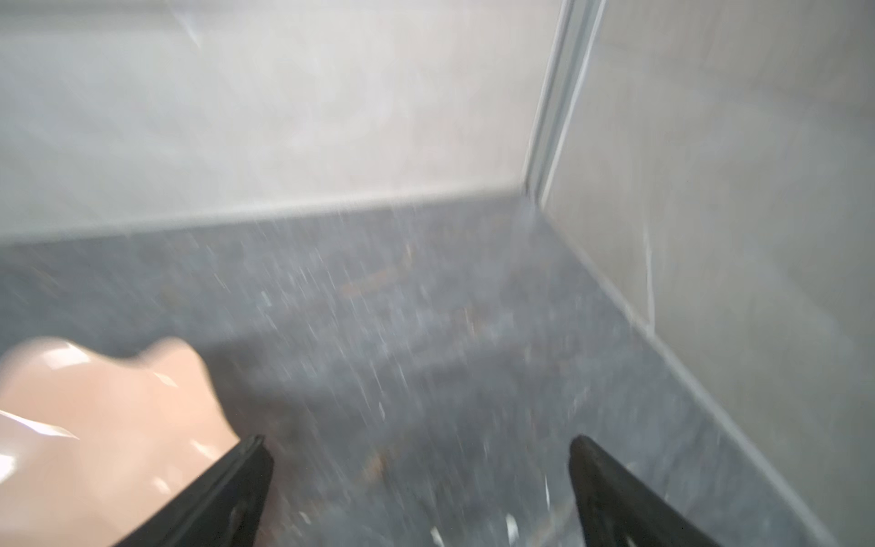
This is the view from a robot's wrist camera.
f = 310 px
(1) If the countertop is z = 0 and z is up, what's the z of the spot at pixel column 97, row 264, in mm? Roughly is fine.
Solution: 0 millimetres
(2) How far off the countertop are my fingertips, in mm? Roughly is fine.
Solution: 159 millimetres
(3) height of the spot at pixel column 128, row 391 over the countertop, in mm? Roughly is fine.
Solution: 48 millimetres
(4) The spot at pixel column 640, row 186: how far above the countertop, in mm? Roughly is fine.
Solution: 99 millimetres
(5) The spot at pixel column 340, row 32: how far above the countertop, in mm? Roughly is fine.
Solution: 218 millimetres
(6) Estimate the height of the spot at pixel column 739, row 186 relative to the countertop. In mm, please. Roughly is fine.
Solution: 138 millimetres
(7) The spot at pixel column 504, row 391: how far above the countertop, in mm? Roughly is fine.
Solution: 0 millimetres
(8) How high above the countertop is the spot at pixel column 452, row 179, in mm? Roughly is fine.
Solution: 37 millimetres
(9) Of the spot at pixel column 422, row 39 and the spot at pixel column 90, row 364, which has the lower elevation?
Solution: the spot at pixel column 90, row 364
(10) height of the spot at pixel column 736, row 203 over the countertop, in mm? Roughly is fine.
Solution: 126 millimetres
